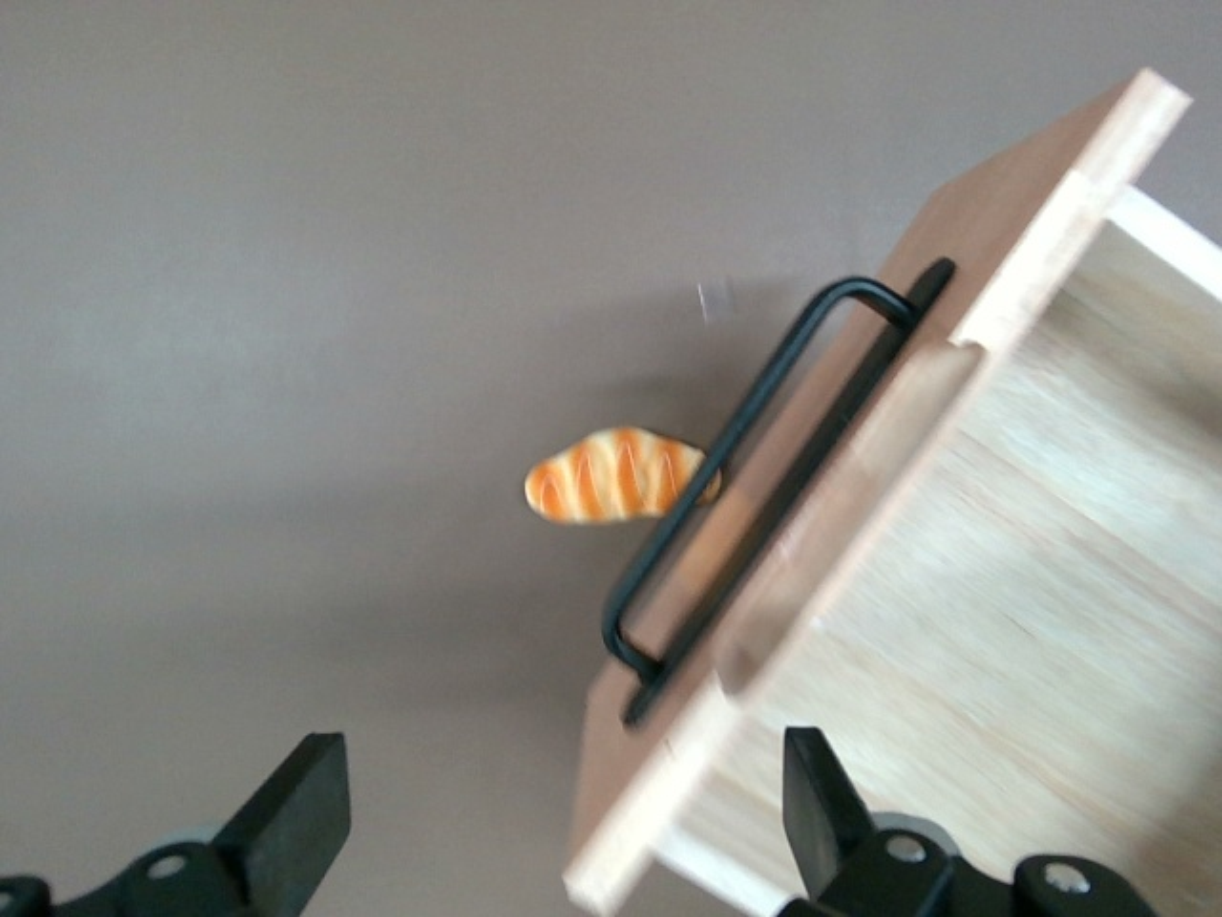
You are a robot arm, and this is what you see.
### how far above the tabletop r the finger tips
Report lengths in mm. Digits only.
370

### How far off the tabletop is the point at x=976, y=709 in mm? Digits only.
202

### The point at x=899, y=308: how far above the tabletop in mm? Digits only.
265

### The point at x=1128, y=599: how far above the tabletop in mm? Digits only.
203

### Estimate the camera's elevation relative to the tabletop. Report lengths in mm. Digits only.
525

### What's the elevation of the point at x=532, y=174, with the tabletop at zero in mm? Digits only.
0

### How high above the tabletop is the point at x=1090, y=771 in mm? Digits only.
202

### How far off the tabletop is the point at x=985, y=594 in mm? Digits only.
203

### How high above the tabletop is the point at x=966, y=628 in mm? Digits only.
202

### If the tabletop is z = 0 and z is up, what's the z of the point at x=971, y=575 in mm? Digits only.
203

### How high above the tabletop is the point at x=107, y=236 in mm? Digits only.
0

